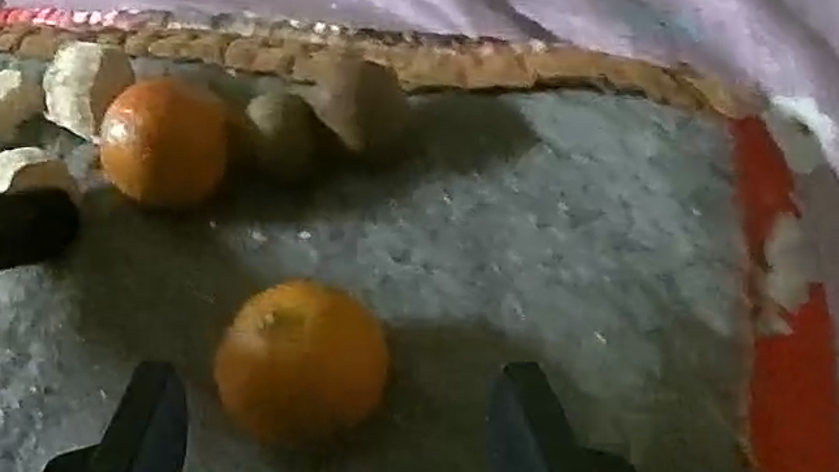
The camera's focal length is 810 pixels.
Measure the width of the orange at pixel (300, 357) from the image.
3.3cm
Quick one: depth of the orange at pixel (300, 357)?
14.3cm
